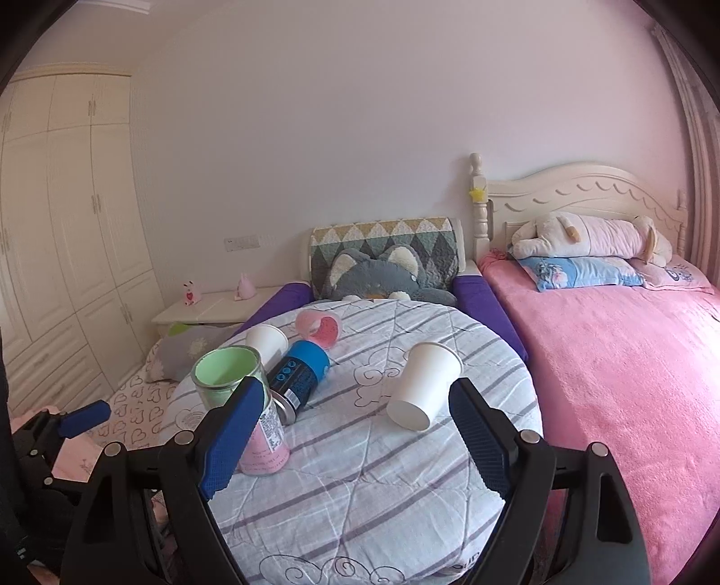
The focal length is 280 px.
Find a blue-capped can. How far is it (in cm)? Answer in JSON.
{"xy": [301, 370], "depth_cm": 34.1}
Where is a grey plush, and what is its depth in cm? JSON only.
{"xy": [398, 271], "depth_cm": 107.8}
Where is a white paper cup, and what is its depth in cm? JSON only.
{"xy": [433, 366], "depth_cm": 29.6}
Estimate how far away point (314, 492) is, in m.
0.226
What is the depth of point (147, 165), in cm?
140.0
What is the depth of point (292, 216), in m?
1.402
